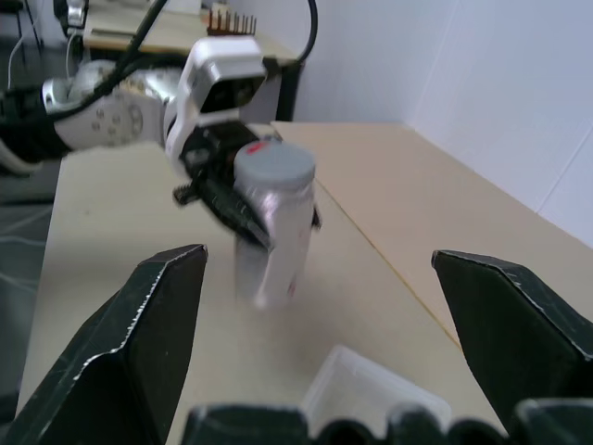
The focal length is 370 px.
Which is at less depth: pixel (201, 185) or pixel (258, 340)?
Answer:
pixel (201, 185)
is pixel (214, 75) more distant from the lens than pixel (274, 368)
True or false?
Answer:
false
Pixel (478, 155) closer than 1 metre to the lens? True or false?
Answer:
true
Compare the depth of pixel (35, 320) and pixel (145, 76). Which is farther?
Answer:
pixel (35, 320)
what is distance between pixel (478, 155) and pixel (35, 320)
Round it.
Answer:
0.78 metres
